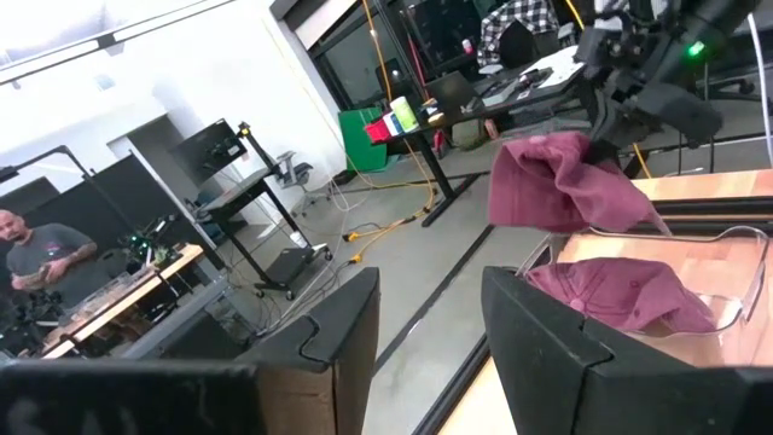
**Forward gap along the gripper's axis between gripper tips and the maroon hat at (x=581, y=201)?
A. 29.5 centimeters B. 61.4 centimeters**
A

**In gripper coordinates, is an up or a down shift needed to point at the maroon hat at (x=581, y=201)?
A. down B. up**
A

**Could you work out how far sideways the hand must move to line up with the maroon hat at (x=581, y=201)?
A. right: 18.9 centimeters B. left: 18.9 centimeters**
A

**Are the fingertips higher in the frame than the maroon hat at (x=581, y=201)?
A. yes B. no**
B

